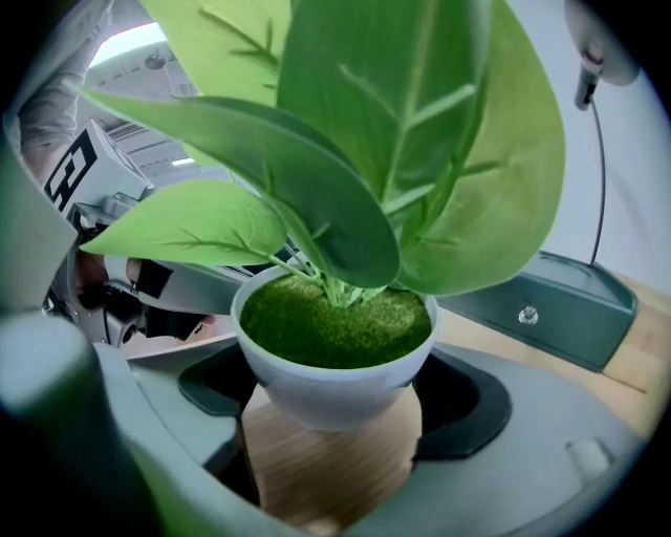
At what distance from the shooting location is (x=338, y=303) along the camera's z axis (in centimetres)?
10.7

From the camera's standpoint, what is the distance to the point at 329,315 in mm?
101

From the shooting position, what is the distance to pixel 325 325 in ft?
0.320
